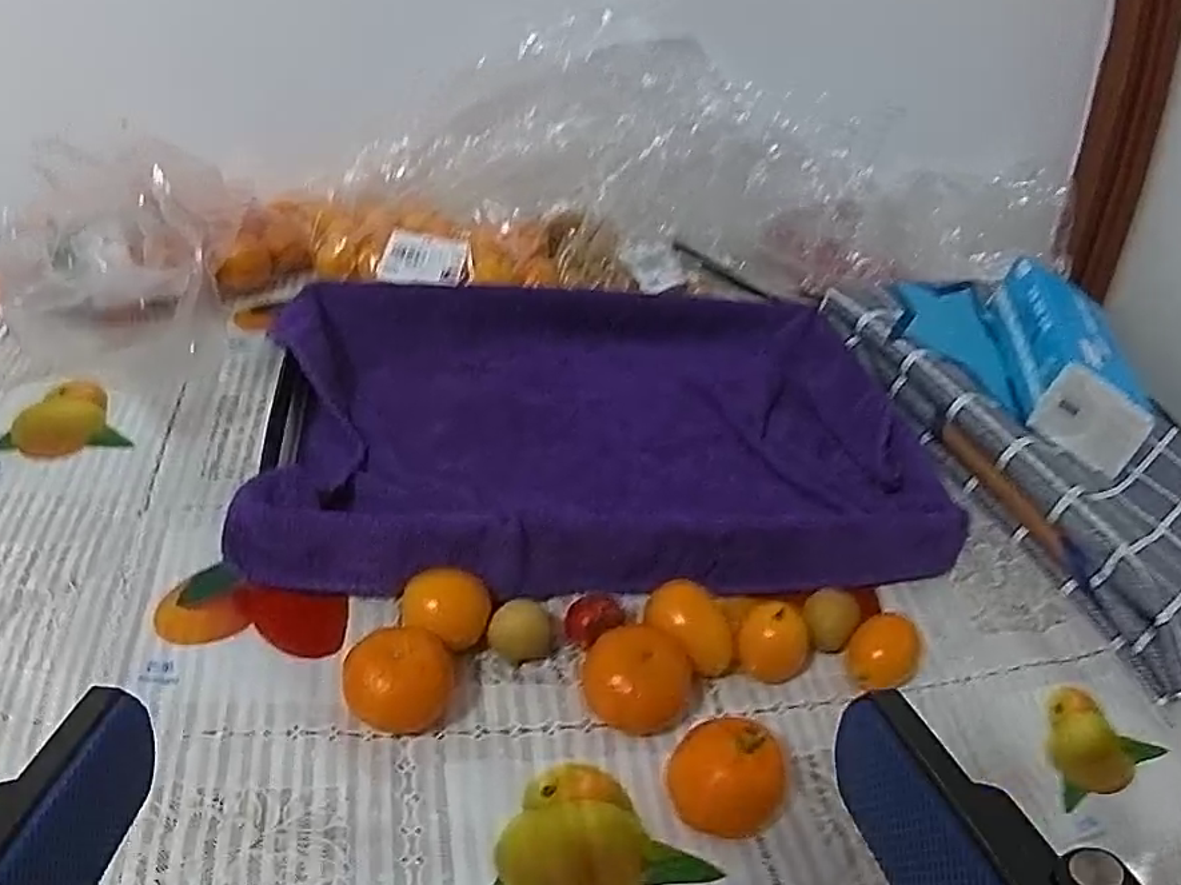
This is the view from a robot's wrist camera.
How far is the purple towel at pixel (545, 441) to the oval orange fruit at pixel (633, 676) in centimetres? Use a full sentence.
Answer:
As the crow flies, the purple towel at pixel (545, 441) to the oval orange fruit at pixel (633, 676) is 16.9 centimeters.
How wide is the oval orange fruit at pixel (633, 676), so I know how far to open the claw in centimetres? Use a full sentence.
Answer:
The oval orange fruit at pixel (633, 676) has a width of 4.1 centimeters.
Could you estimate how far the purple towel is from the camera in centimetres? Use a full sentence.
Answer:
The camera sees the purple towel at a depth of 42.7 centimeters.
